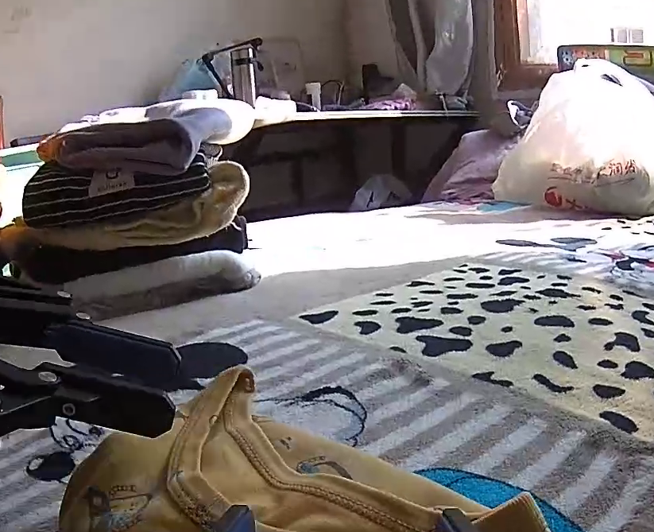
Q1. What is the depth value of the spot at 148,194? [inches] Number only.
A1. 21.3

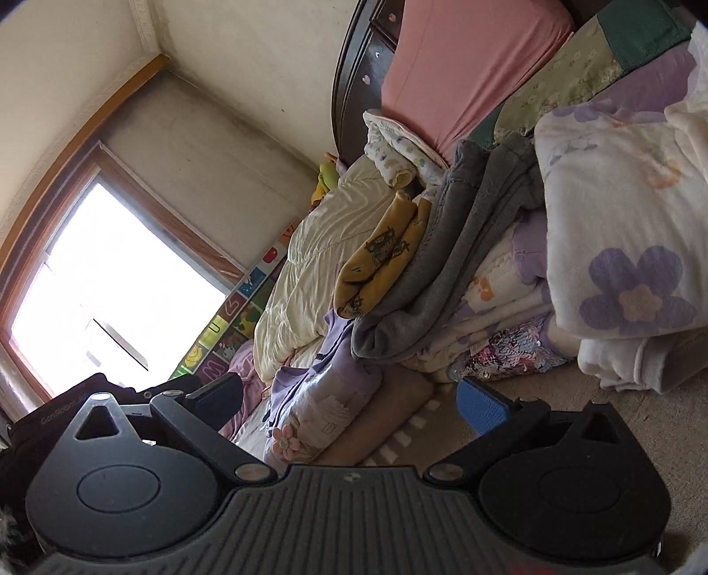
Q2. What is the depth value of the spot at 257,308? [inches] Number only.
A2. 68.1

